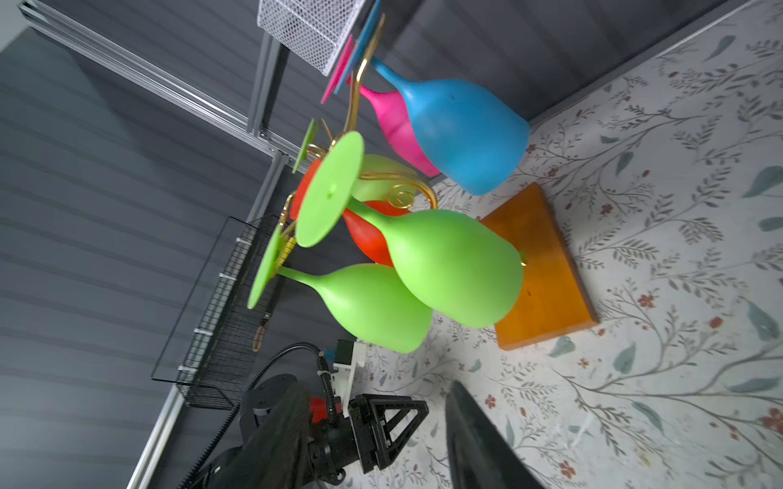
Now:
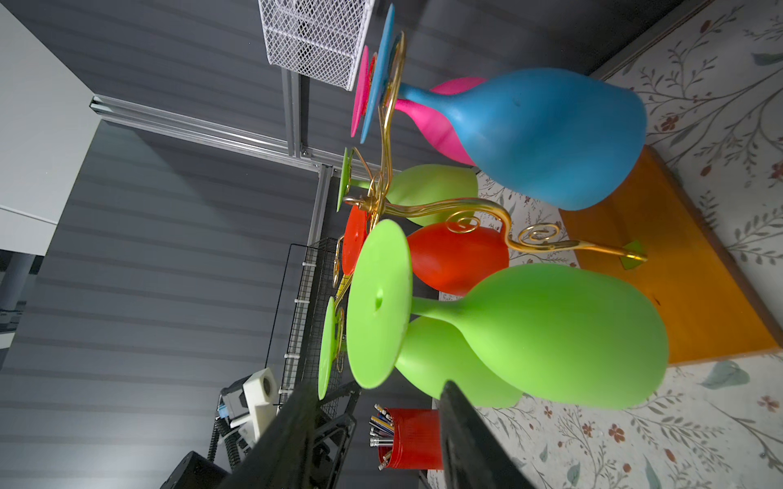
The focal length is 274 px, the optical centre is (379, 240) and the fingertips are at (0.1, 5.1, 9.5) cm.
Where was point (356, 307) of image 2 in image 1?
[311, 200]
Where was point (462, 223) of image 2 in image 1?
[400, 198]
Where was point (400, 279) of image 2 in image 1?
[351, 175]
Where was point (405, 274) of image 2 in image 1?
[356, 172]
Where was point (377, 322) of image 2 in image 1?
[328, 203]
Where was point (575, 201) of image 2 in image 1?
[478, 181]
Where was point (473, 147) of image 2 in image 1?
[418, 123]
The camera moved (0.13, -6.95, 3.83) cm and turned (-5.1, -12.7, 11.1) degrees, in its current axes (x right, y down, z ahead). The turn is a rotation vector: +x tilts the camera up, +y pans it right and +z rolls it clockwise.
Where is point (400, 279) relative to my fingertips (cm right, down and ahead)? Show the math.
Match in image 1: (351, 175)
Lens distortion: small
Corrected for the turn = (351, 175) rotated by (5.1, 12.7, -11.1) degrees = (397, 150)
Parallax in y = 150 − 279 = -129 px
Pixels from centre = 150 − 240 = -90 px
Depth = (focal length × move down − pixels from centre × move ahead) / parallax = (274 × (-6.95) − (-90) × 3.83) / (-129) = (-1904.3 − (-344.7)) / (-129) = -1559.6 / (-129) = 12.1 cm
Right of the camera = (x − centre x) × depth / focal length = (400 − 379) × 12.1 / 274 = 0.9 cm
Down from the camera = (y − centre y) × depth / focal length = (279 − 240) × 12.1 / 274 = 1.7 cm
From the fingertips = (right, down, depth) − fingertips = (0.9, 1.7, 12.1) − (0.1, 5.1, 9.5) = (0.8, -3.4, 2.6) cm
Between the fingers? no
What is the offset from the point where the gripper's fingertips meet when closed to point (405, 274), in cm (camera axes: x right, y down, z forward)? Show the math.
Match in image 1: (356, 172)
Lens distortion: small
Corrected for the turn = (356, 172) rotated by (5.1, 12.7, -11.1) degrees = (401, 145)
Parallax in y = 145 − 274 = -129 px
Pixels from centre = 145 − 240 = -95 px
Depth = (focal length × move down − pixels from centre × move ahead) / parallax = (274 × (-6.95) − (-95) × 3.83) / (-129) = (-1904.3 − (-363.85)) / (-129) = -1540.45 / (-129) = 11.9 cm
Right of the camera = (x − centre x) × depth / focal length = (405 − 379) × 11.9 / 274 = 1.1 cm
Down from the camera = (y − centre y) × depth / focal length = (274 − 240) × 11.9 / 274 = 1.5 cm
From the fingertips = (right, down, depth) − fingertips = (1.1, 1.5, 11.9) − (0.1, 5.1, 9.5) = (1.0, -3.6, 2.4) cm
Between the fingers? no
